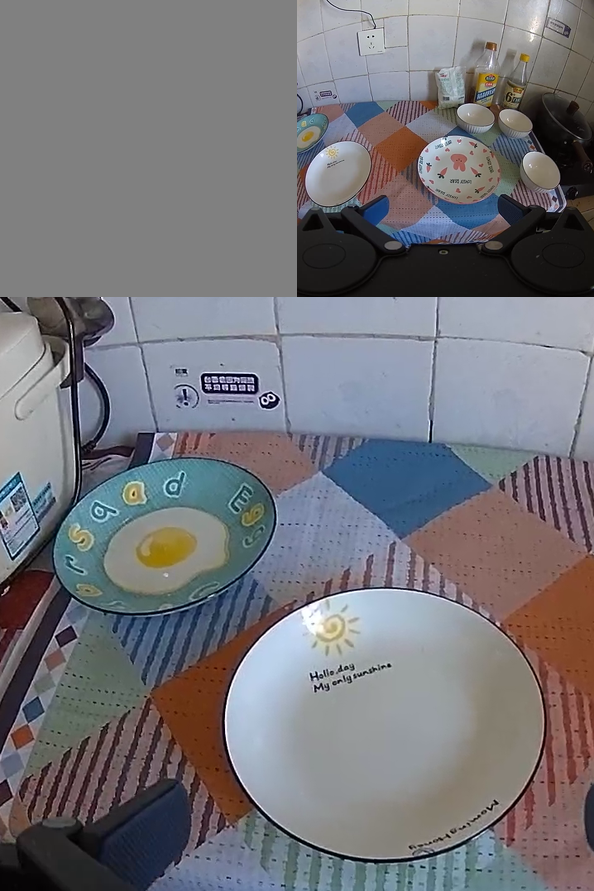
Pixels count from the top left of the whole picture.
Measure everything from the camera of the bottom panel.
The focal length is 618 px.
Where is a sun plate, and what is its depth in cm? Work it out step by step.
Pixel: (383, 722)
Edges: (223, 717), (546, 733)
Apparent span = sqrt((546 - 223)^2 + (733 - 717)^2) = 323 px
True span: about 19.9 cm
Depth = focal length * true span / apparent span = 618 * 19.9 / 323 = 38.1 cm
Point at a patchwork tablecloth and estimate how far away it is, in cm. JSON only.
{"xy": [458, 528], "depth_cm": 53.2}
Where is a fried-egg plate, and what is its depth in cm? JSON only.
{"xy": [166, 536], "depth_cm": 51.6}
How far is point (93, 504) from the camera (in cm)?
51.2
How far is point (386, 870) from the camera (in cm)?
34.2
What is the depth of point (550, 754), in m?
0.389
